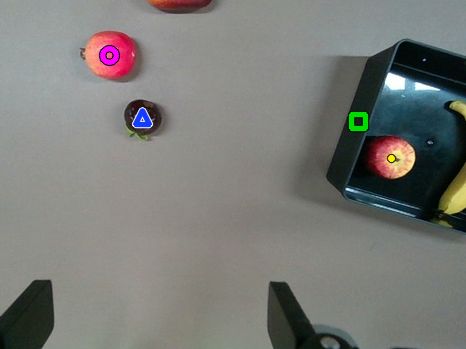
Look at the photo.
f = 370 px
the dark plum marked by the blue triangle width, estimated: 2.4 inches
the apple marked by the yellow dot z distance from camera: 22.3 inches
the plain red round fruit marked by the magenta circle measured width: 3.3 inches
